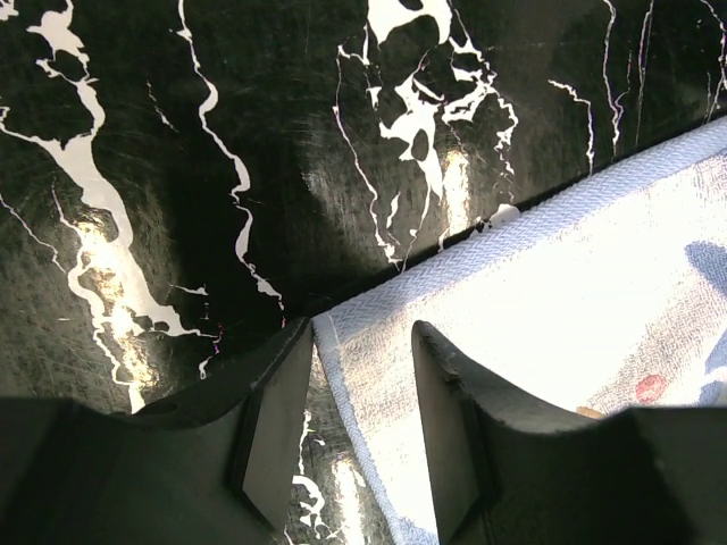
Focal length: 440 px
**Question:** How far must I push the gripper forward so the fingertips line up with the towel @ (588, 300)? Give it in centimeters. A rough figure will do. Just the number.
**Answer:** 3

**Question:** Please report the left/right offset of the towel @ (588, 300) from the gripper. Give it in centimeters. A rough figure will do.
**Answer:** right 10

